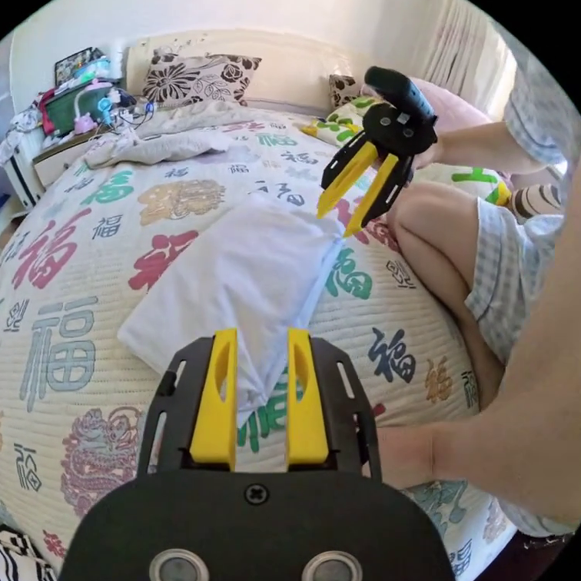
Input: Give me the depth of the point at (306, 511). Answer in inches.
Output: Roughly 1.4 inches
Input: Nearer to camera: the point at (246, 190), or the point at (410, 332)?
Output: The point at (410, 332)
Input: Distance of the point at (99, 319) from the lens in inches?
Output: Roughly 8.3 inches
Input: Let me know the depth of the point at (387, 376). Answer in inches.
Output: Roughly 10.2 inches
